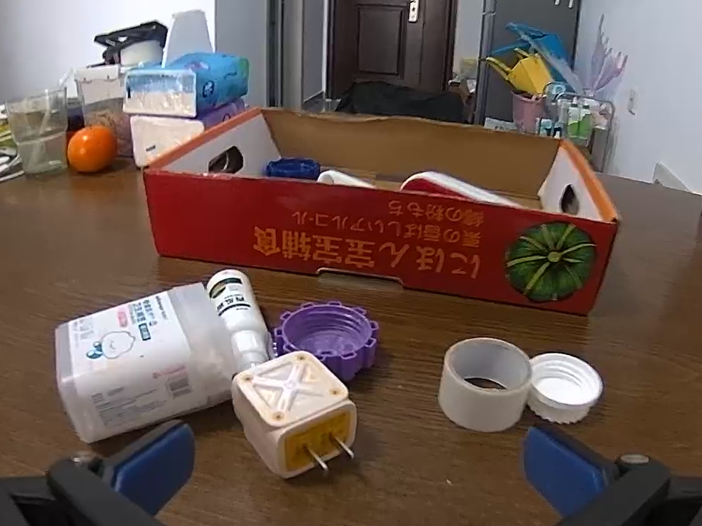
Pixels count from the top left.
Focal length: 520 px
Q: Moving sideways at a steady speed, the tape roll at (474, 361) would exit the picture slowest by heading which way, left or right?
A: left
Q: Cropping away the half of the image with the tape roll, which half would be kept, left or right?
A: left
